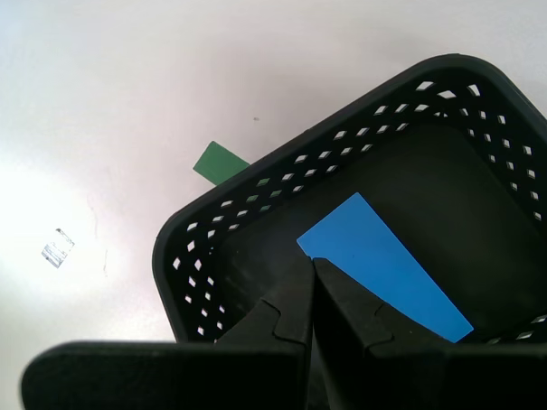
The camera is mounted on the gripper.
Question: whether pixel (x=254, y=37) is farther from the viewer than pixel (x=253, y=274)
Answer: yes

Question: What's the depth of pixel (x=273, y=72) in this frame?
Answer: 9.8 inches

Question: Which is more close to camera, pixel (x=29, y=307) or pixel (x=178, y=227)?
Answer: pixel (x=178, y=227)

Question: Please tell me the depth of pixel (x=81, y=363) as seen from the camera.
Answer: 1.4 inches

Question: the depth at pixel (x=279, y=95)?
Answer: 9.6 inches

Question: Judging from the image, how far is pixel (x=254, y=37) from pixel (x=29, y=307)?
Answer: 10.3 inches

Question: how far apart pixel (x=273, y=72) and pixel (x=253, y=274)
Answer: 5.6 inches

